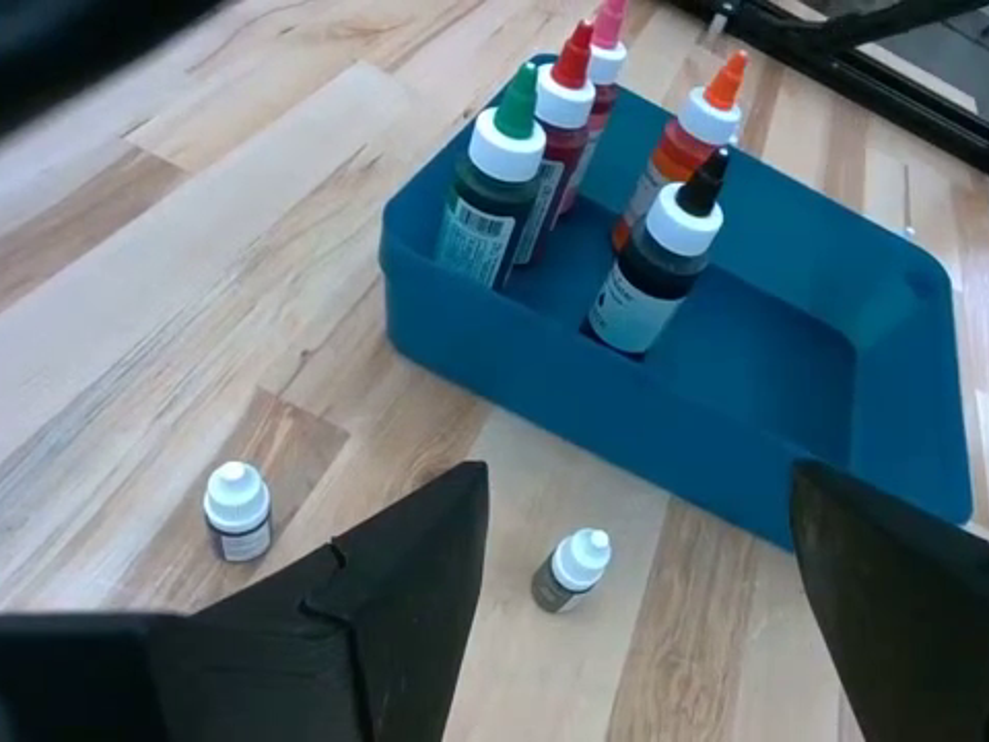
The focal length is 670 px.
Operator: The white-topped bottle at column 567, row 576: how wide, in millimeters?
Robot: 18 mm
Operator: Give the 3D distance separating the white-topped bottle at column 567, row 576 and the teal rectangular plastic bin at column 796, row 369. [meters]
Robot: 0.215 m
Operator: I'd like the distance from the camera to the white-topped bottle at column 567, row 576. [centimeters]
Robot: 23.1 cm
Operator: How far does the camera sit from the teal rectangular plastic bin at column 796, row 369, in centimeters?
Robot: 38.7 cm
